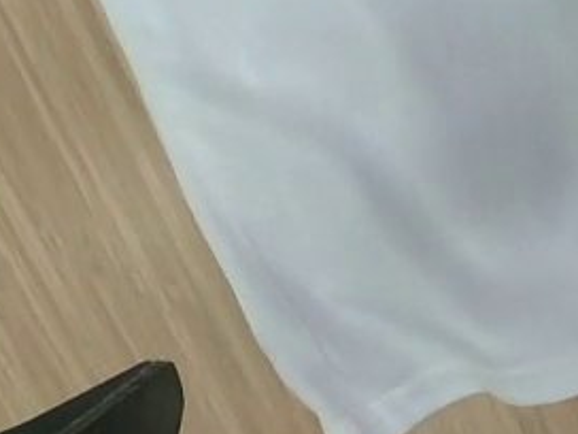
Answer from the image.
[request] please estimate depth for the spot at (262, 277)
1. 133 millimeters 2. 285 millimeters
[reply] 2
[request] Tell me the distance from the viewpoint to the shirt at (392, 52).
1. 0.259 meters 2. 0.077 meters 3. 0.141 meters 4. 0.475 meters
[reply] 1
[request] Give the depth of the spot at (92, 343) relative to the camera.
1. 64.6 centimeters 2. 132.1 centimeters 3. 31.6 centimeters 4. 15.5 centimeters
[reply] 3
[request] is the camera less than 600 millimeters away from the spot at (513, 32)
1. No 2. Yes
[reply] 2
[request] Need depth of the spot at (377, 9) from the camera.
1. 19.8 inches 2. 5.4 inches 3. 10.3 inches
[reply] 3
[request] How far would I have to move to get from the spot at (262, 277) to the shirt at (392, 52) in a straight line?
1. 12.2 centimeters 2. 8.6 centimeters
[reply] 2
